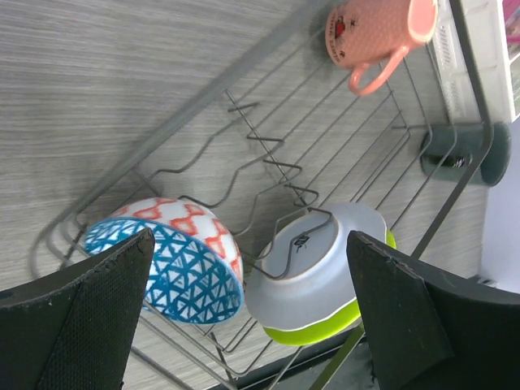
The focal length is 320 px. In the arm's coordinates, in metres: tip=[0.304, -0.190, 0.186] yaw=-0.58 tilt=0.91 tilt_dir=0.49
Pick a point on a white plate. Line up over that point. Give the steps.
White plate: at (317, 288)
Spot straight below the gripper: (200, 215)
Error right in the image ≈ 0.088 m
Error up in the image ≈ -0.063 m
Image right, in the arm's axes = (cos(yaw), sin(yaw)) = (cos(-0.58), sin(-0.58)) = (0.836, -0.548)
Image up, in the arm's axes = (-sin(yaw), cos(yaw)) = (0.548, 0.836)
Move = error right × image right + error up × image up = 0.088 × (0.836, -0.548) + (-0.063) × (0.548, 0.836) = (0.039, -0.101) m
New position = tip + move = (0.304, -0.190) + (0.039, -0.101) = (0.343, -0.291) m
Distance to move = √(0.039² + (-0.101)²) = 0.108 m
Lined up before the move (within 0.02 m)? 0.108 ≥ 0.02, so no
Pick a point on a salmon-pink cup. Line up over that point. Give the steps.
Salmon-pink cup: at (369, 32)
Spot straight below the gripper: (200, 215)
Error right in the image ≈ 0.176 m
Error up in the image ≈ 0.155 m
Image right, in the arm's axes = (cos(yaw), sin(yaw)) = (cos(-0.58), sin(-0.58)) = (0.836, -0.548)
Image up, in the arm's axes = (-sin(yaw), cos(yaw)) = (0.548, 0.836)
Move = error right × image right + error up × image up = 0.176 × (0.836, -0.548) + 0.155 × (0.548, 0.836) = (0.232, 0.033) m
New position = tip + move = (0.304, -0.190) + (0.232, 0.033) = (0.536, -0.157) m
Distance to move = √(0.232² + 0.033²) = 0.234 m
Lined up before the move (within 0.02 m)? 0.234 ≥ 0.02, so no
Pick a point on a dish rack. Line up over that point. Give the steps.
Dish rack: at (275, 141)
Spot straight below the gripper: (200, 215)
Error right in the image ≈ 0.128 m
Error up in the image ≈ 0.055 m
Image right, in the arm's axes = (cos(yaw), sin(yaw)) = (cos(-0.58), sin(-0.58)) = (0.836, -0.548)
Image up, in the arm's axes = (-sin(yaw), cos(yaw)) = (0.548, 0.836)
Move = error right × image right + error up × image up = 0.128 × (0.836, -0.548) + 0.055 × (0.548, 0.836) = (0.137, -0.024) m
New position = tip + move = (0.304, -0.190) + (0.137, -0.024) = (0.441, -0.214) m
Distance to move = √(0.137² + (-0.024)²) = 0.139 m
Lined up before the move (within 0.02 m)? 0.139 ≥ 0.02, so no
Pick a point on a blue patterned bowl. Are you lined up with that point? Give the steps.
Blue patterned bowl: at (193, 288)
Spot straight below the gripper: (200, 215)
Error right in the image ≈ 0.013 m (measured in the arm's xy plane; from this camera angle, the point appears left of the landing spot)
Error up in the image ≈ -0.069 m
Image right, in the arm's axes = (cos(yaw), sin(yaw)) = (cos(-0.58), sin(-0.58)) = (0.836, -0.548)
Image up, in the arm's axes = (-sin(yaw), cos(yaw)) = (0.548, 0.836)
Move = error right × image right + error up × image up = 0.013 × (0.836, -0.548) + (-0.069) × (0.548, 0.836) = (-0.027, -0.065) m
New position = tip + move = (0.304, -0.190) + (-0.027, -0.065) = (0.277, -0.255) m
Distance to move = √((-0.027)² + (-0.065)²) = 0.070 m
Lined up (within 0.02 m)? 0.070 ≥ 0.02, so no
